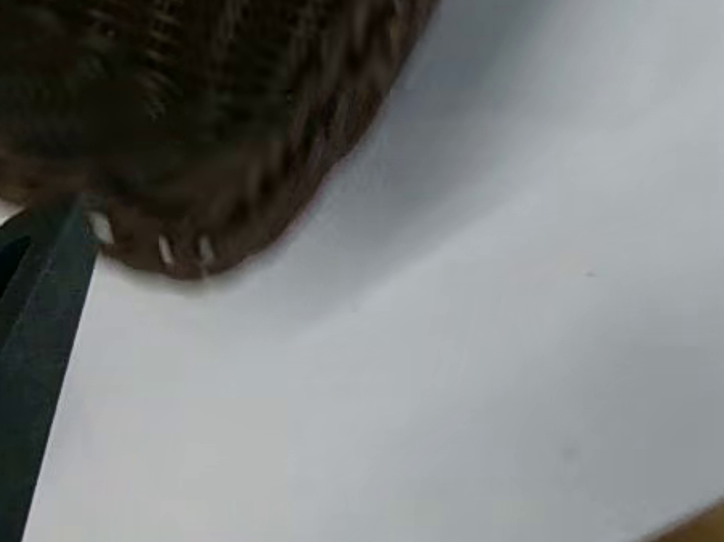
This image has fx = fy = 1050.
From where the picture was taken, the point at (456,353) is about 30.9 cm away.
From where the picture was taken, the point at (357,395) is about 30.9 cm away.
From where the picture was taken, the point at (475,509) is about 31.1 cm away.
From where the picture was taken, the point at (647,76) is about 30.9 cm away.
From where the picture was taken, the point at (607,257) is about 31.0 cm away.
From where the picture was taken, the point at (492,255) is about 30.8 cm away.
